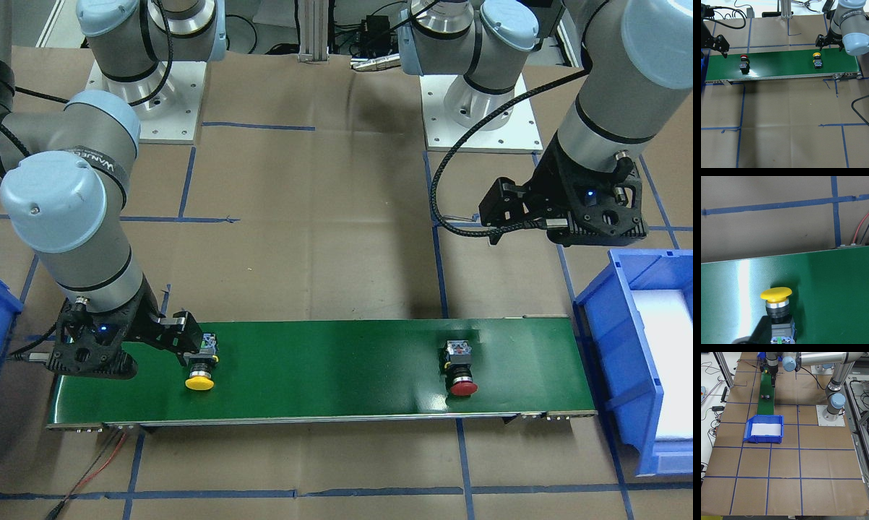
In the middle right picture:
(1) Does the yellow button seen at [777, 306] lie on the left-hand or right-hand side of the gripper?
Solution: left
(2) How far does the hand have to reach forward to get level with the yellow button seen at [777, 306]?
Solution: 4.1 centimetres
